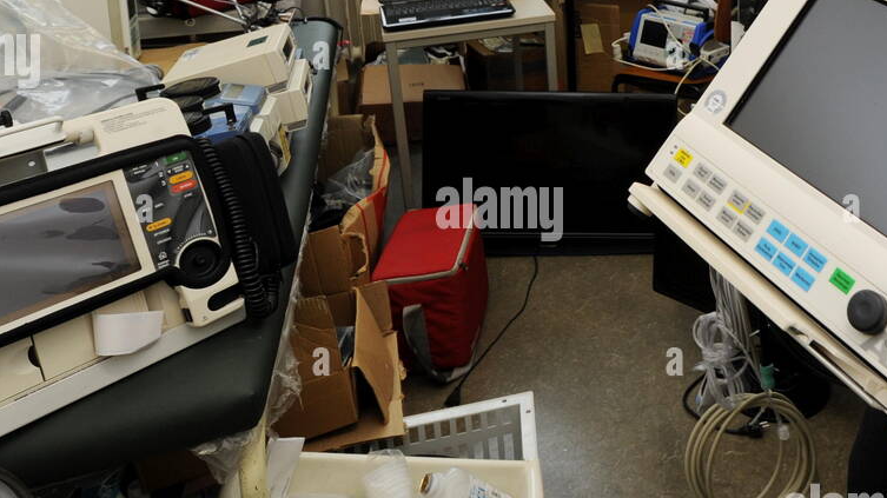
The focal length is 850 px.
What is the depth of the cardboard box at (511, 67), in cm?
376.8
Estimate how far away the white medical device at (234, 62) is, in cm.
171.7
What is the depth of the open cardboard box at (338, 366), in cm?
167.4
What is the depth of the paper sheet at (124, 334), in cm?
98.9
